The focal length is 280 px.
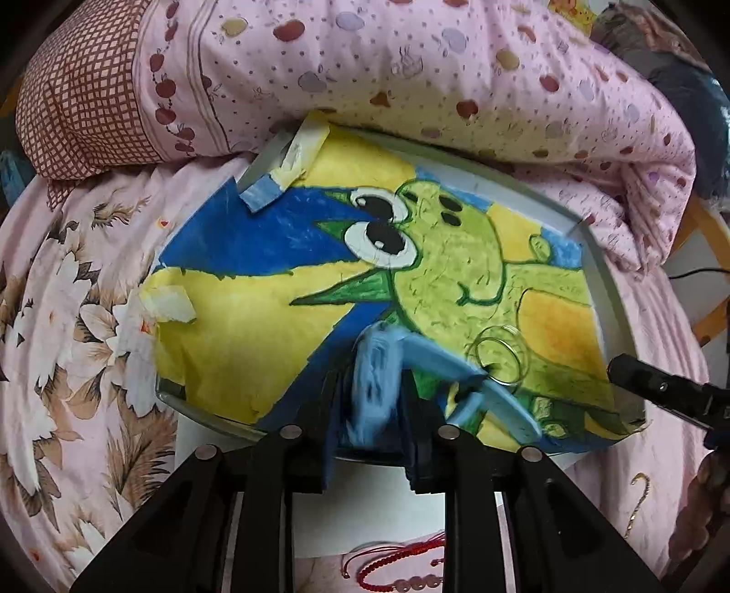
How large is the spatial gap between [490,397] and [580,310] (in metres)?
0.175

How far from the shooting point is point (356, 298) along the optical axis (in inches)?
6.84

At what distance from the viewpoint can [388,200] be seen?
22.6 cm

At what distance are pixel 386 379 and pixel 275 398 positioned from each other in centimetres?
6.5

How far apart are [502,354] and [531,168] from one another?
238mm

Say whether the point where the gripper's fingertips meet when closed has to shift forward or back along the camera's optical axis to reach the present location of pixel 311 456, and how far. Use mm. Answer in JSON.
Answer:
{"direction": "back", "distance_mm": 60}

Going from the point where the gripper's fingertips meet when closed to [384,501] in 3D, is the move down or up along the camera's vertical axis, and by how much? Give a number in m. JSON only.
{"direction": "down", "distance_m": 0.065}

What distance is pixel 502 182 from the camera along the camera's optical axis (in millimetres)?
244

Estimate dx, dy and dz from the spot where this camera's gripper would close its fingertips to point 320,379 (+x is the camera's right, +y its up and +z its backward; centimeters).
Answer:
(-2.4, -0.4, -1.4)

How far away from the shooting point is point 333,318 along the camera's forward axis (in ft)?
0.539

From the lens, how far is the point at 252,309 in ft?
0.501

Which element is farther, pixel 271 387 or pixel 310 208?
pixel 310 208

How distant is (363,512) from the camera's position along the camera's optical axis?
0.372ft

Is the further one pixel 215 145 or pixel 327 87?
pixel 215 145

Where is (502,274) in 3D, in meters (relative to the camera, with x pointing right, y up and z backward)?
(0.113, 0.027, -0.212)

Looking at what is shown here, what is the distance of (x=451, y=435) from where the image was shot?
0.073m

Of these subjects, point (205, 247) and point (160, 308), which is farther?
point (205, 247)

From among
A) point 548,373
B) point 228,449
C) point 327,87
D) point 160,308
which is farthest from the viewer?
point 548,373

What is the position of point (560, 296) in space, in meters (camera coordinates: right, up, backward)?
(0.184, 0.011, -0.218)

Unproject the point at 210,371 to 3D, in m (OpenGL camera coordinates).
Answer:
(-0.078, -0.032, -0.122)

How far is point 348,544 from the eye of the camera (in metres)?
0.102

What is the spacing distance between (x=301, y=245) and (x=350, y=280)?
4.3cm

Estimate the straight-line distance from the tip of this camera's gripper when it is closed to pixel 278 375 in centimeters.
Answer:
4.7

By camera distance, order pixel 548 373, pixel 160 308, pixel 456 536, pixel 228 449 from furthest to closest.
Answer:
pixel 548 373
pixel 228 449
pixel 160 308
pixel 456 536

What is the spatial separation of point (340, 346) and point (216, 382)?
7.1cm

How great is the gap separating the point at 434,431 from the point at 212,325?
0.395 feet

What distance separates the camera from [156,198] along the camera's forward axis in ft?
0.584
